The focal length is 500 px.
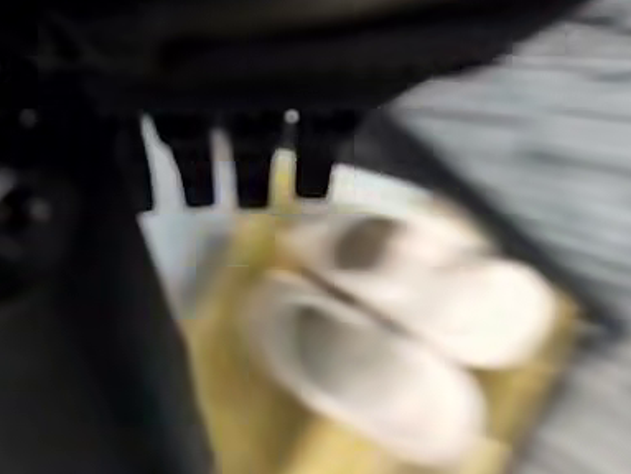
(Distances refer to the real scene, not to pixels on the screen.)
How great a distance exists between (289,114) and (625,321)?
63.0cm

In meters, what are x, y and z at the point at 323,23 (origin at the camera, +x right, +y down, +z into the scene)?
(0.001, -0.022, 0.051)

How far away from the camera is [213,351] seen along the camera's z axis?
0.60m

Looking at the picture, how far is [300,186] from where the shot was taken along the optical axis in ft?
0.43

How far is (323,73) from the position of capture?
0.06 meters

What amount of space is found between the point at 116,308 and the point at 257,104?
0.03 m

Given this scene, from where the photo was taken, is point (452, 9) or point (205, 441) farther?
point (205, 441)

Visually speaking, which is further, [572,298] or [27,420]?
[572,298]

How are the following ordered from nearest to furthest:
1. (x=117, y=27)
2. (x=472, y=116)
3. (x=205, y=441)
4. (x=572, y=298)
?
(x=117, y=27) → (x=205, y=441) → (x=572, y=298) → (x=472, y=116)

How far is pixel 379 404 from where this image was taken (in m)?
0.45

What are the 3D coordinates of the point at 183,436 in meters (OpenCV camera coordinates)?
(-0.022, 0.032, 0.081)

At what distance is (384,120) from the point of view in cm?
33.2

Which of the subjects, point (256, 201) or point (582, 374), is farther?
point (582, 374)

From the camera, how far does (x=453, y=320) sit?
0.43 metres

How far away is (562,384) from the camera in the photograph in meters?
0.64

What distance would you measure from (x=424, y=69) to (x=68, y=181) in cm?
4.5

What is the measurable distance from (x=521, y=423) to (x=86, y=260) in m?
0.69

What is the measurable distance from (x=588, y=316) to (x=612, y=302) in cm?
11.5

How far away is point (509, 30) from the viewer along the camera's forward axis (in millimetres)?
57

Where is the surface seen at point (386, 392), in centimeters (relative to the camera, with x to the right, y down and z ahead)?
(5.7, 13.1, 44.3)

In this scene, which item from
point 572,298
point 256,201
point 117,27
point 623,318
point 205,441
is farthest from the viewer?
point 623,318

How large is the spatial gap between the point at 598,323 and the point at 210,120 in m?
0.57

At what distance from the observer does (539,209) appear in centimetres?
72.4
